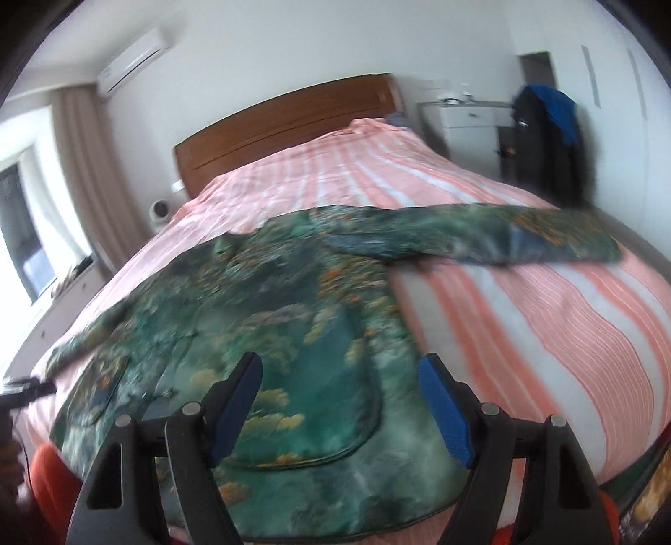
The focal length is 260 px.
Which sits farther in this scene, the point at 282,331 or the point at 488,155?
the point at 488,155

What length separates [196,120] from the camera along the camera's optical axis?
65.32 inches

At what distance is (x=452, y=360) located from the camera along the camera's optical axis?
0.196 metres

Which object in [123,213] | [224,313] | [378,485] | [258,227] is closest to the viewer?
[378,485]

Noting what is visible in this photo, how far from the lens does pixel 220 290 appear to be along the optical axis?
1.160ft

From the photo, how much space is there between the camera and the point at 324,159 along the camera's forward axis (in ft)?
4.695

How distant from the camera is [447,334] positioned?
21.9 cm

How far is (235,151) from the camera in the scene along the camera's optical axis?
1.723 metres

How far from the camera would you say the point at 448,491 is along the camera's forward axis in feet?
0.292

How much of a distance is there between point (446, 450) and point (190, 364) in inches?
9.68

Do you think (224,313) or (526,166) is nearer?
(224,313)

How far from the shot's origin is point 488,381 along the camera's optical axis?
166 mm

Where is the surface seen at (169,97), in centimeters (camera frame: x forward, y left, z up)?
(148.0, 156.7, 176.1)

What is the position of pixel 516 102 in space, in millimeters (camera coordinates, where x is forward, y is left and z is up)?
(1022, -1155, 1208)

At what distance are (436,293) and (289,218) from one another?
37.0 cm

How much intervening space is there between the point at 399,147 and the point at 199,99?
179.1 cm

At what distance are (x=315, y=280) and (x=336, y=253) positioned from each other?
5.9 centimetres
